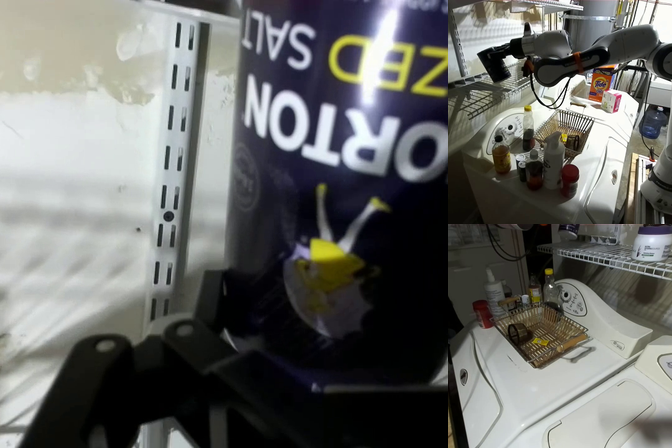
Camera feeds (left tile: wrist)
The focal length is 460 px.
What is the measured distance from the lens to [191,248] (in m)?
0.382

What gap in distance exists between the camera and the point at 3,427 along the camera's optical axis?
0.383 metres

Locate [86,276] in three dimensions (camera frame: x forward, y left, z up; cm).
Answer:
(37.5, 10.9, -4.2)

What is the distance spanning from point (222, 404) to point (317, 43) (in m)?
0.075

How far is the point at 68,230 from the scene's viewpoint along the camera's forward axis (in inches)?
14.48

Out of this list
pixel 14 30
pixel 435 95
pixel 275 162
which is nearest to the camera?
pixel 435 95

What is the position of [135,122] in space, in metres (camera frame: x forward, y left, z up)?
(0.365, 0.069, 0.080)

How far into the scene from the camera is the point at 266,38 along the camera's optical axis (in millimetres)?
93

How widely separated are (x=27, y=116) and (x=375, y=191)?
324mm

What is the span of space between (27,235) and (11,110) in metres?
0.095

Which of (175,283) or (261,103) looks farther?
(175,283)

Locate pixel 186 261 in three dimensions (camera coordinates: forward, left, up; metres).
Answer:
(0.381, 0.031, -0.031)

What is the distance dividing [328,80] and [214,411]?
7.3cm

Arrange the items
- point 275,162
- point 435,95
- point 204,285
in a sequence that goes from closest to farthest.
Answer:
1. point 435,95
2. point 275,162
3. point 204,285

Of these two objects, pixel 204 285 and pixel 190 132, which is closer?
pixel 204 285

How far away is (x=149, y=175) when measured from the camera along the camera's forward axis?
1.219ft

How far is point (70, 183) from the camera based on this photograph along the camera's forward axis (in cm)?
36.4

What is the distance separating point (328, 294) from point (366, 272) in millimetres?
11

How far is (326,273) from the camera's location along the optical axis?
0.105 metres

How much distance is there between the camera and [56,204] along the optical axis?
0.364m

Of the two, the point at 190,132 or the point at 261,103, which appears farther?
the point at 190,132

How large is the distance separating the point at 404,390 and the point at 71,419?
0.218 feet

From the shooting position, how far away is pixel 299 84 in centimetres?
9.0
